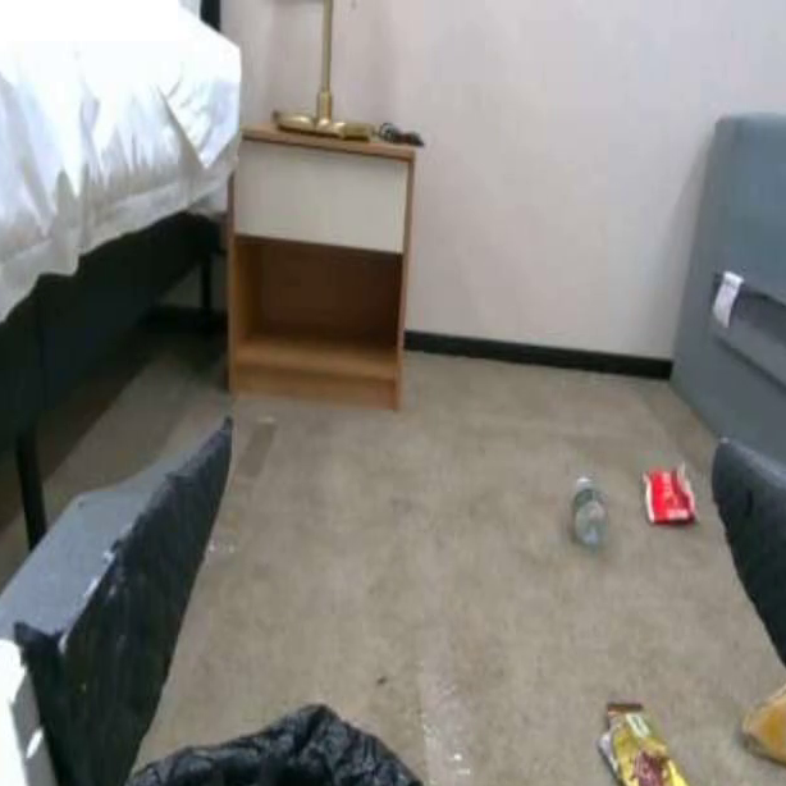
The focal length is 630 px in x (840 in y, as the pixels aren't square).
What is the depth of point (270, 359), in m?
1.446
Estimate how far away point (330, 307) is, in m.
1.682
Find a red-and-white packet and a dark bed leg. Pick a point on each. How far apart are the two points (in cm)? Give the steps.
Red-and-white packet: at (668, 490), depth ≈ 124.4 cm
Dark bed leg: at (37, 497), depth ≈ 83.5 cm
Difference in the image plane ≈ 100.7 cm
Depth difference = 124.4 − 83.5 = 40.9 cm
Total distance = √(difference in the image plane² + depth difference²) = √(100.7² + 40.9²) = 108.7 cm
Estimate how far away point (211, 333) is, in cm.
174.1
